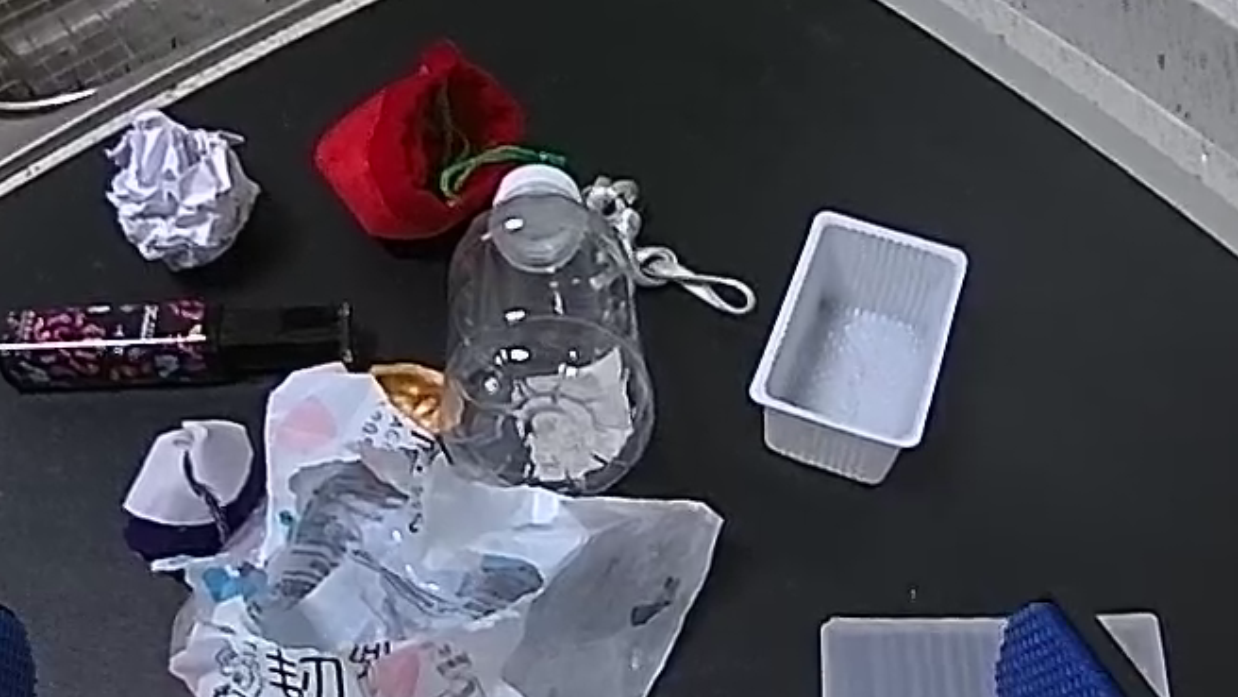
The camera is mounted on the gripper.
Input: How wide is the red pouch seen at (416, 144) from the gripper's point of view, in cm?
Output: About 7.4 centimetres
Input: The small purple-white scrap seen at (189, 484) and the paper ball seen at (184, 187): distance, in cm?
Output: About 11.2 centimetres
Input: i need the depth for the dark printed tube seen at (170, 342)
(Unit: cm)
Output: About 37.4 centimetres
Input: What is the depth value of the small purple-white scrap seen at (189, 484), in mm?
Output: About 329 millimetres
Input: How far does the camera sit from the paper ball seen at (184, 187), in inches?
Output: About 15.3 inches
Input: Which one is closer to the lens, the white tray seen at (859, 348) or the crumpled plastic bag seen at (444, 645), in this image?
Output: The crumpled plastic bag
